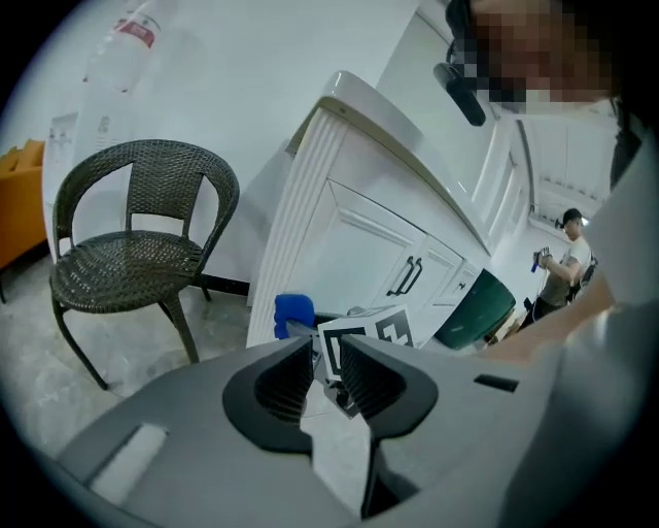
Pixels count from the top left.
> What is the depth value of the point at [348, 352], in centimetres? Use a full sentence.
In this image, the depth of the point at [348, 352] is roughly 9.8 cm.
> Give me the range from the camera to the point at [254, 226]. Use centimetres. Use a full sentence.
The point at [254, 226] appears at a camera distance of 66.7 cm.
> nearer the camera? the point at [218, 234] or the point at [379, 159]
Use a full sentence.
Out of the point at [218, 234] and the point at [379, 159], closest to the camera is the point at [379, 159].
